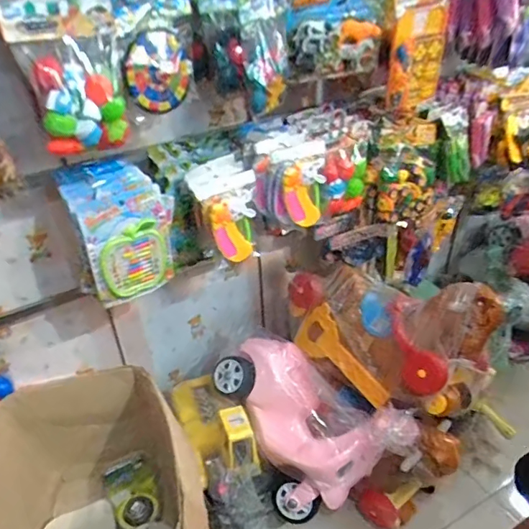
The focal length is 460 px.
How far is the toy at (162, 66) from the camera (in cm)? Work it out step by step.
Edge pixels: (158, 27), (157, 114)
Real span ≈ 19.3 cm
Span in pixels = √((158 − 157)² + (114 − 27)²) = 87 px
Depth = focal length × real span ÷ span in pixels = 460 × 19.3 ÷ 87 = 102.0 cm
